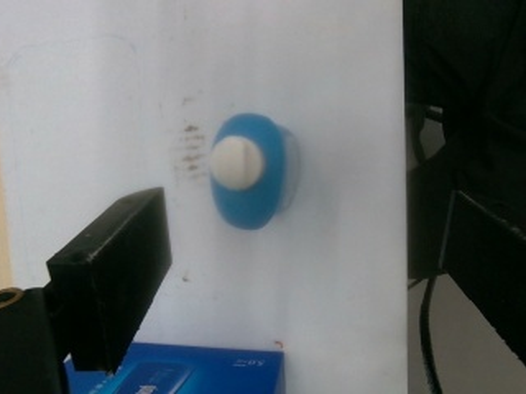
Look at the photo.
width of the white cap at pixel [237, 155] less than 20 millimeters? (yes/no)
Answer: No
Is the blue box at pixel [163, 368] supposed to come closer to the camera or go farther from the camera to get to the white cap at pixel [237, 155]?
Answer: Closer
If you start at the blue box at pixel [163, 368] and move toward the white cap at pixel [237, 155] in the picture, do you go down or up?
Answer: Up
